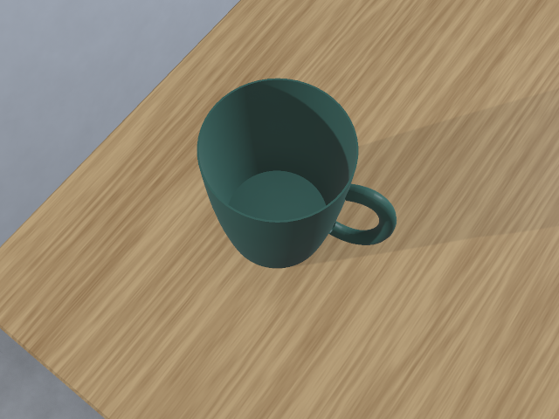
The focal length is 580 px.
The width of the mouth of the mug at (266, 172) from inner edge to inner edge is 8.4cm.
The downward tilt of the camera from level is 69°.
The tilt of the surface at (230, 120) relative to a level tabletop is 89°.
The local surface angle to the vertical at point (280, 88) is 0°.
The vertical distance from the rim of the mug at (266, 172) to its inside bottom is 10.5cm.
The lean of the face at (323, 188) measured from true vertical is 8°.
